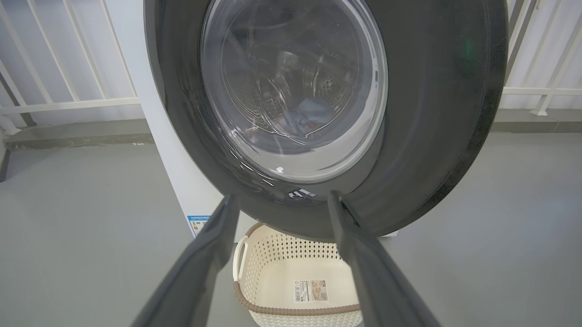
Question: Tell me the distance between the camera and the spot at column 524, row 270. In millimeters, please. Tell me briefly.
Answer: The spot at column 524, row 270 sits about 518 mm away.

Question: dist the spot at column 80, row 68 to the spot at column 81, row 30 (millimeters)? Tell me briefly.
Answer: About 177 mm.

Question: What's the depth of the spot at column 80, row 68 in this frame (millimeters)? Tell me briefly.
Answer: It's about 992 mm away.

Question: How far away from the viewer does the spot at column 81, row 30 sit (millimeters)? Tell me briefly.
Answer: It's about 910 mm away.

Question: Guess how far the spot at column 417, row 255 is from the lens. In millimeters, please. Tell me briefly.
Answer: I'd say 573 mm.

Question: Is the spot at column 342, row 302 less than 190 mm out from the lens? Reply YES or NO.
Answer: NO.

